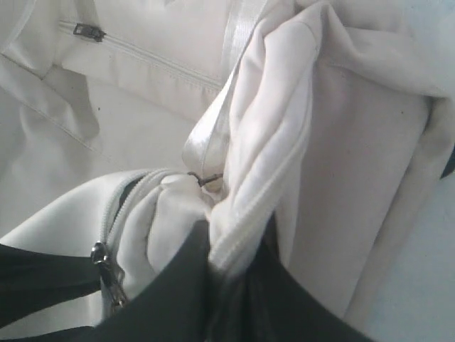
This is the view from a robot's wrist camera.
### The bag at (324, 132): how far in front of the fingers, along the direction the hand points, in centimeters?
Roughly 8.0 centimeters ahead of the tips.

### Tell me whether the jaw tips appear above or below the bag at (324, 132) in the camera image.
The jaw tips appear below the bag at (324, 132) in the camera image.

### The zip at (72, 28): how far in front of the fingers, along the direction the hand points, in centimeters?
Roughly 24.8 centimeters ahead of the tips.

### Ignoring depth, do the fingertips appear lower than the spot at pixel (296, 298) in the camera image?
No.

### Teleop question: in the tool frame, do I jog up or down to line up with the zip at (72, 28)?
Shift up.

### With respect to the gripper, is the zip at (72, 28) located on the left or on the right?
Easy: left.

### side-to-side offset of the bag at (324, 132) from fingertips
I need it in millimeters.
Close to 54 millimeters to the right.

